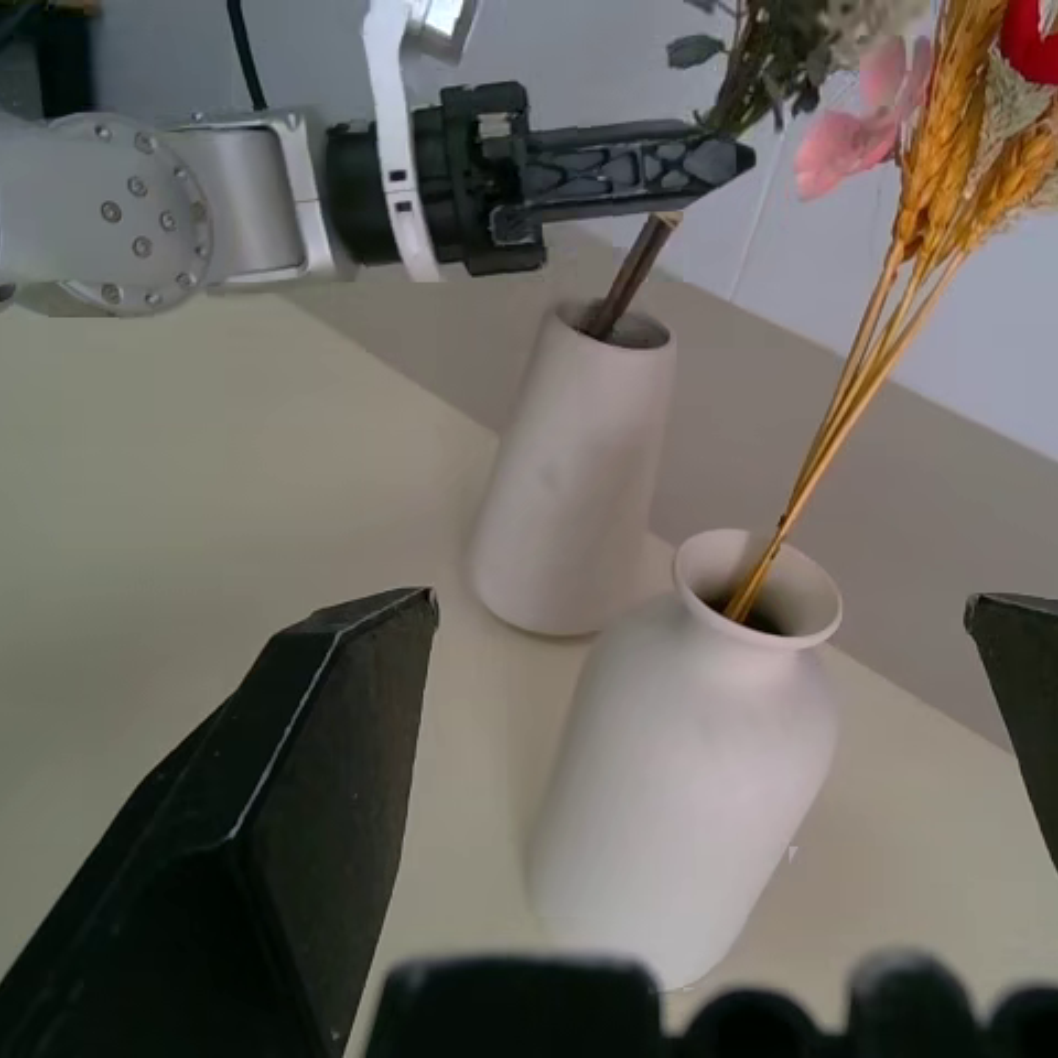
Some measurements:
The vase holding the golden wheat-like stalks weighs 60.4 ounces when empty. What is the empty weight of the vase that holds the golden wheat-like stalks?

Its empty weight is 60.4 ounces.

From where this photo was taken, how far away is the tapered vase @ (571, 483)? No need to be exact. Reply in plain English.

0.36 meters from the camera.

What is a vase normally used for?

A vase is normally used for holding and displaying flowers or stems.

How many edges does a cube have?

A cube has 12 edges.

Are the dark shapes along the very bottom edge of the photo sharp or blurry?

Blurry

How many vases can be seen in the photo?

Two vases

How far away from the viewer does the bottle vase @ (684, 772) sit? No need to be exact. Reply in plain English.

It's roughly 0.23 meters from the lens.

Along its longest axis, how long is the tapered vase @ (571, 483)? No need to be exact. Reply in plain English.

0.15 meters or so.

